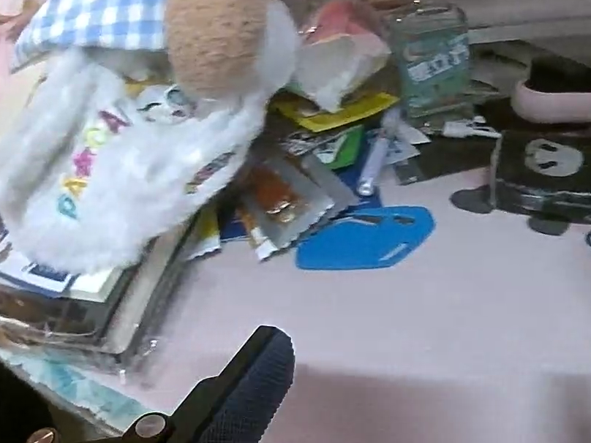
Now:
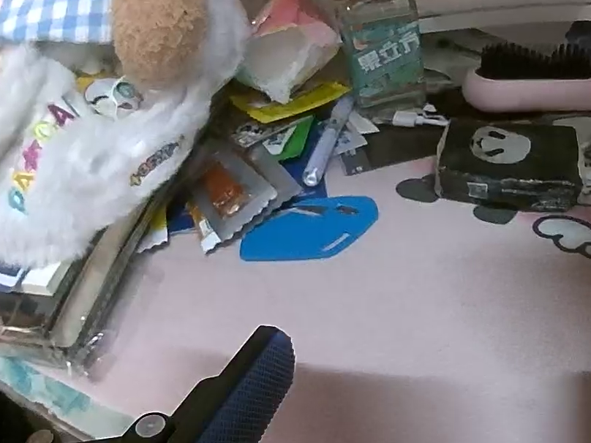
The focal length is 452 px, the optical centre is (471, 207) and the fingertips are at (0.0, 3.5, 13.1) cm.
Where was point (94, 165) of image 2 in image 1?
[150, 173]
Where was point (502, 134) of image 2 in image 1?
[554, 147]
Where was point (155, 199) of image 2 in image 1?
[207, 206]
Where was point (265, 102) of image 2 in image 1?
[313, 111]
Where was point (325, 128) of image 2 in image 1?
[377, 138]
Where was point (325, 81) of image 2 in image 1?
[373, 91]
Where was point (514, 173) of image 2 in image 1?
[568, 185]
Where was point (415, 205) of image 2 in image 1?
[471, 216]
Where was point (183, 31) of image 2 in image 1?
[244, 41]
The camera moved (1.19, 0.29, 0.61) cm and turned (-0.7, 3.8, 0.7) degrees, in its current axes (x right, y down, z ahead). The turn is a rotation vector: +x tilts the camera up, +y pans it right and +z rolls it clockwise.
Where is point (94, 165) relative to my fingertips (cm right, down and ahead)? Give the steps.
Same point in image 1: (150, 173)
Lens distortion: too large to triangulate
Estimated depth ≈ 13.5 cm
Right of the camera ≈ -15.3 cm
Down from the camera ≈ -1.7 cm
Offset = (right, down, depth) − fingertips = (-15.3, -1.7, 13.5) − (0.0, 3.5, 13.1) = (-15.3, -5.2, 0.4) cm
Between the fingers? no
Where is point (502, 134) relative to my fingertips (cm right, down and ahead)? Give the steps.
Same point in image 1: (554, 147)
Lens distortion: small
Without the rotation = (554, 147) rotated by (0.7, -3.8, -0.7) degrees = (523, 141)
Shift in x = 523 − 502 = 21 px
Pixels from centre = 523 − 471 = 52 px
Depth = (focal length × move right − pixels from centre × move ahead) / shift = (452 × 1.19 − 52 × 0.61) / 21 = (537.88 − 31.72) / 21 = 506.16 / 21 = 24.1 cm
Right of the camera = (x − centre x) × depth / focal length = (502 − 471) × 24.1 / 452 = 1.7 cm
Down from the camera = (y − centre y) × depth / focal length = (134 − 207) × 24.1 / 452 = -3.9 cm
Offset = (right, down, depth) − fingertips = (1.7, -3.9, 24.1) − (0.0, 3.5, 13.1) = (1.7, -7.4, 11.0) cm
Between the fingers? no
